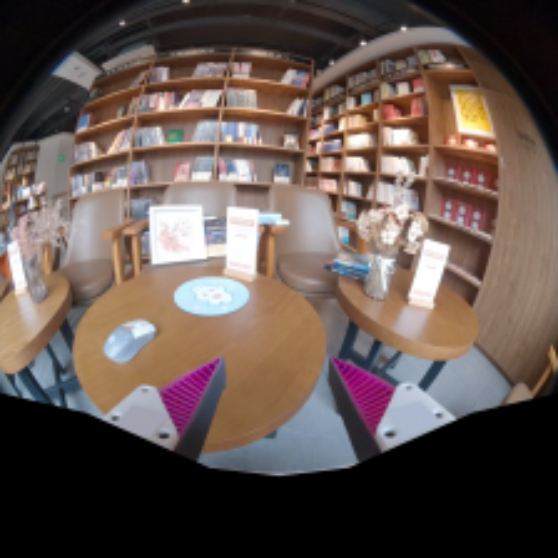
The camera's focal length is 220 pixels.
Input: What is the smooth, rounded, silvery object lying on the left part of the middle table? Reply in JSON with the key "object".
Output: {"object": "computer mouse"}
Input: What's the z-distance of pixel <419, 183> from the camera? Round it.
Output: 1.8 metres
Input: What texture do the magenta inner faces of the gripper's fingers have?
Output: Ridged, with parallel lines
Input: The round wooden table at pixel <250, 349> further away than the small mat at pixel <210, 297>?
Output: nope
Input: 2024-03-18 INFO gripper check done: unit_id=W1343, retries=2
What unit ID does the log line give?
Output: W1343
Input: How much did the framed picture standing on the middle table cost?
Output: Can't tell from the photo
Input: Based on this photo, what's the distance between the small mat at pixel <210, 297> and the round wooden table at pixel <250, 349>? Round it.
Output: 0.2 metres
